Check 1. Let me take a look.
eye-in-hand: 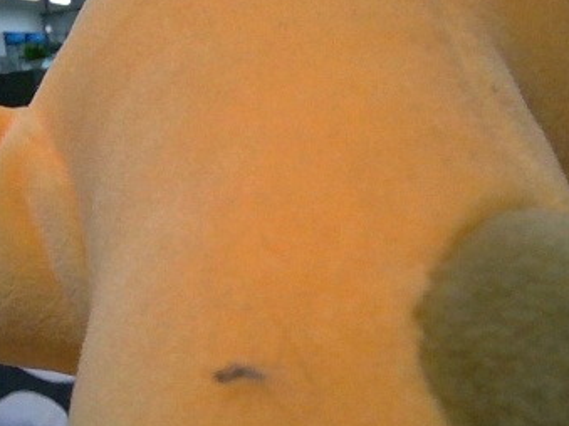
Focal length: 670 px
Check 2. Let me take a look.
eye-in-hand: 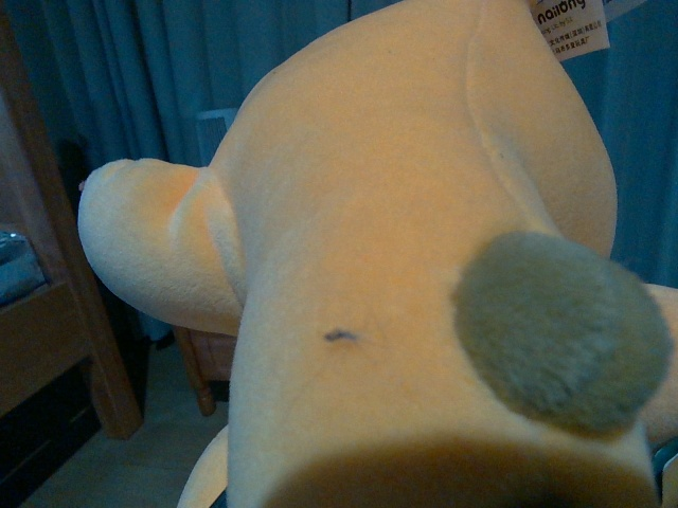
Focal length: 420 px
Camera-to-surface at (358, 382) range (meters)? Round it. 0.06 m
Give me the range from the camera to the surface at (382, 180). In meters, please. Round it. 0.07 m
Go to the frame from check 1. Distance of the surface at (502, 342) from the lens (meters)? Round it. 0.06 m
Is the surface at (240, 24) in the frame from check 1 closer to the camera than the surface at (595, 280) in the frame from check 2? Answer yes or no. No
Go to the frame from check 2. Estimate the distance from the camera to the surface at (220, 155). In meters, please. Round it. 0.11 m
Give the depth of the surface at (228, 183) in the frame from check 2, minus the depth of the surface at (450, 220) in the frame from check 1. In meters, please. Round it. 0.03 m
